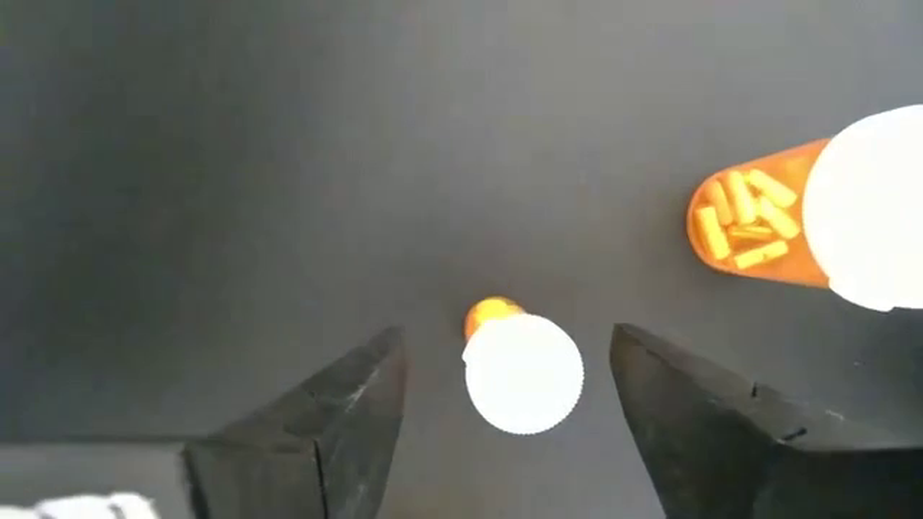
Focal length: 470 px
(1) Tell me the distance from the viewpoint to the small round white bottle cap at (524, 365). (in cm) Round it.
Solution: Estimated at 10 centimeters.
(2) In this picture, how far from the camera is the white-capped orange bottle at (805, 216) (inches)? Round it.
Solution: About 4 inches.
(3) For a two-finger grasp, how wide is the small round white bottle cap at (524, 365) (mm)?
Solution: It's about 26 millimeters across.
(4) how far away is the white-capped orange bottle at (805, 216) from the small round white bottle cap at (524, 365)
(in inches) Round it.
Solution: That's roughly 3 inches.
